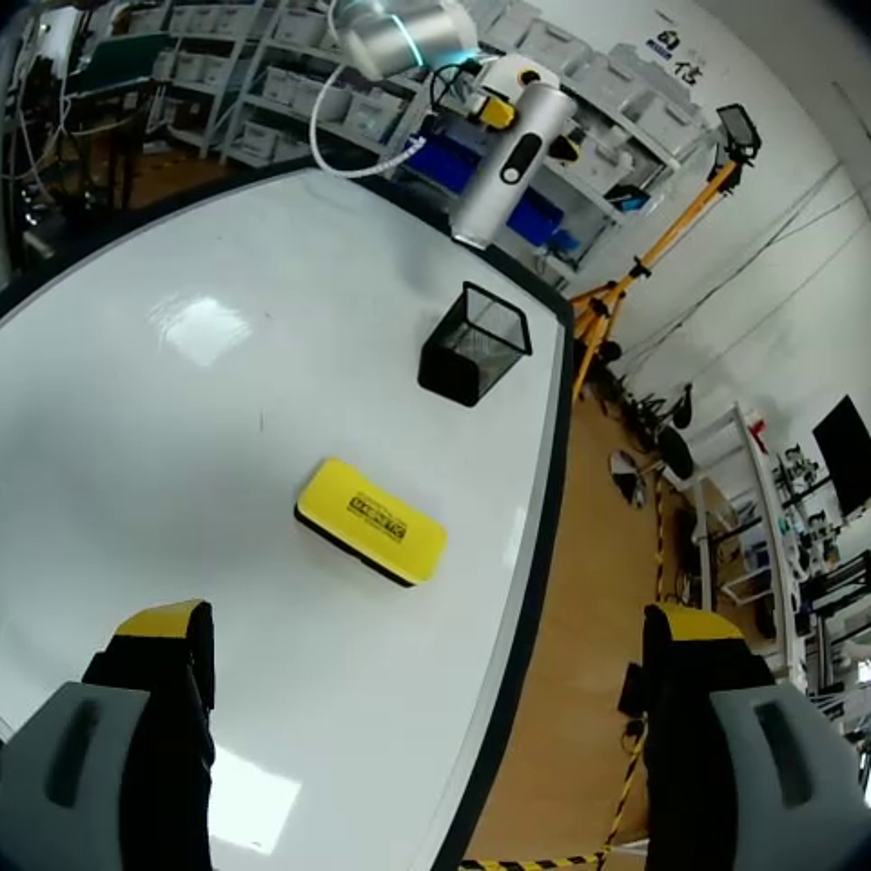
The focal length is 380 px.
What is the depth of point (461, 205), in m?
0.32
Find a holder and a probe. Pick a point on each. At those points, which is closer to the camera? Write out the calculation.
Holder: pixel (476, 347), depth ≈ 35.3 cm
Probe: pixel (514, 164), depth ≈ 26.5 cm
Depths: 26.5 < 35.3
Closer: probe
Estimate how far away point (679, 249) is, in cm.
174.3
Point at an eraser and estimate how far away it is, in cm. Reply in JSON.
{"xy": [367, 519], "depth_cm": 26.6}
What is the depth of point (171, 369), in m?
0.27
